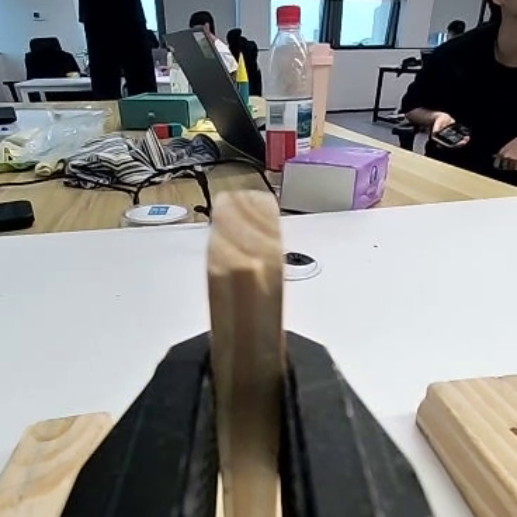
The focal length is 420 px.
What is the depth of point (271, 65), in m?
0.572
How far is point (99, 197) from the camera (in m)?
0.544
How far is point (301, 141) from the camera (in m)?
0.601
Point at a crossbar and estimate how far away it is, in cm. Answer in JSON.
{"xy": [245, 257], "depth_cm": 6.5}
